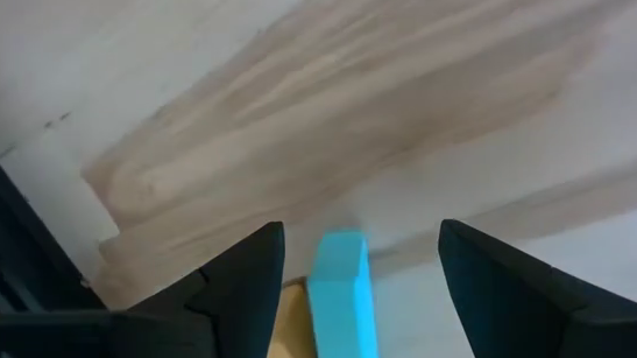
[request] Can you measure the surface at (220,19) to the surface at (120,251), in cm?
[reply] 10.4
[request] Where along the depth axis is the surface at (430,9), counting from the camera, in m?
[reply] 0.106
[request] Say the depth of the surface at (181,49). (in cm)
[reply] 12.3
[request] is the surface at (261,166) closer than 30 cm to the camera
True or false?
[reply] True
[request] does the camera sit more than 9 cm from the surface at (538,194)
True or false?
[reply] True
